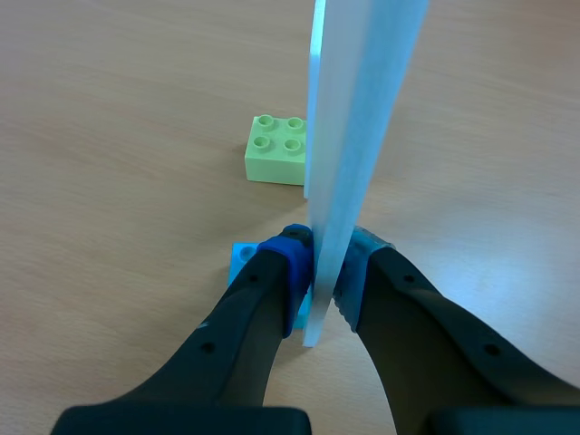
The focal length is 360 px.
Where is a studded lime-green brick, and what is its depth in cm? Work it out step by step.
Pixel: (276, 142)
Endpoints: (247, 146), (304, 151)
Apparent span = √((304 − 247)² + (151 − 146)²) = 57 px
Real span ≈ 3.0 cm
Distance = focal length × real span / apparent span = 360 × 3.0 / 57 = 18.9 cm
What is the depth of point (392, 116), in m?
0.226
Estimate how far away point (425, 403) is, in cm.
7.2
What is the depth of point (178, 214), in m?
0.182
